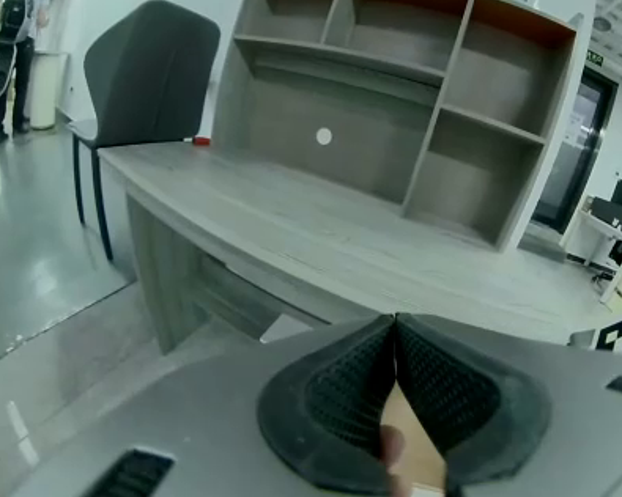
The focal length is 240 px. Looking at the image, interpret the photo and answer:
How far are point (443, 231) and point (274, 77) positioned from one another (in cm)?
67.6

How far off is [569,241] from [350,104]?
3588 millimetres

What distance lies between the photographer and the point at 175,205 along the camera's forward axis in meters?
0.374

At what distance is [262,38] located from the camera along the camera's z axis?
1.624 ft

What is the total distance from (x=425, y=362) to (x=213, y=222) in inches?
13.33

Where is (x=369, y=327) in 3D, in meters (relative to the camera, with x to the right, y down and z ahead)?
(0.024, 0.036, 0.104)

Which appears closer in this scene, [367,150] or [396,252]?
[396,252]

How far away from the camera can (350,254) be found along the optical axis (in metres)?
0.348

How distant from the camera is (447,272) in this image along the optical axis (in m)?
0.336

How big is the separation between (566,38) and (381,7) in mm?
480

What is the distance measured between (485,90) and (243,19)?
70.9 centimetres

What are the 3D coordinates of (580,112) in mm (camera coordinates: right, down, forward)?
(3311, -1617, 1405)

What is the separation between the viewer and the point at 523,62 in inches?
11.81

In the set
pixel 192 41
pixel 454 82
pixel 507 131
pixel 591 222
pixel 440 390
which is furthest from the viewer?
pixel 591 222

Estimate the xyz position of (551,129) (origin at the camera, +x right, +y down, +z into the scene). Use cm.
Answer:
(46.7, -22.3, 27.2)

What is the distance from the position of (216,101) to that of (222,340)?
33.34 inches

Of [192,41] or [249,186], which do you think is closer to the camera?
[249,186]

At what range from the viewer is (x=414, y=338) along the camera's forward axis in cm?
9.3

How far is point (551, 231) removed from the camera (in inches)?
85.47

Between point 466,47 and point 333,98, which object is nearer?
point 466,47

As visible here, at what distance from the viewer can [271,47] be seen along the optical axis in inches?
21.76

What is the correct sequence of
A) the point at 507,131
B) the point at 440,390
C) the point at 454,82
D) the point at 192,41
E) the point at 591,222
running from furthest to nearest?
the point at 591,222
the point at 192,41
the point at 454,82
the point at 507,131
the point at 440,390

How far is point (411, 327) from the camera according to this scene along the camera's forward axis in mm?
96
